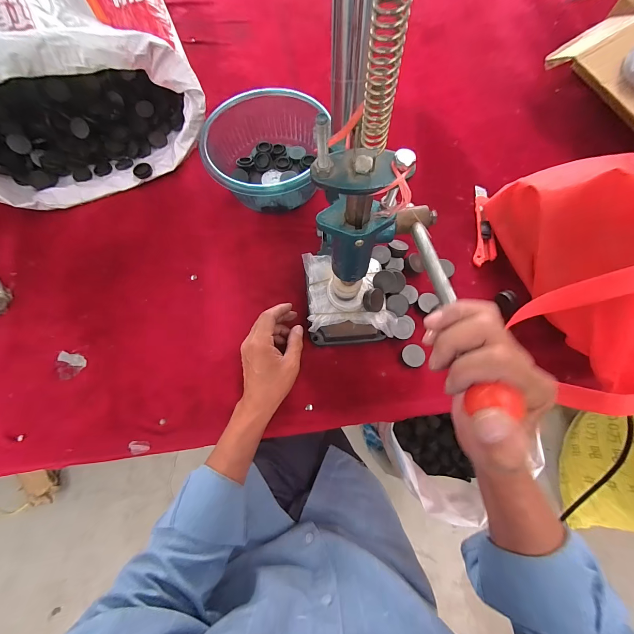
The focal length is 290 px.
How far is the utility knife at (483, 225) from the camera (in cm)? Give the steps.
Opposite edges: (481, 186), (479, 267)
Physical size across the view ≈ 13.4 cm
Size in the image = √((481 − 479)² + (267 − 186)²) = 81 px
Depth = focal length × physical size ÷ size in the image = 290 × 13.4 ÷ 81 = 48.0 cm
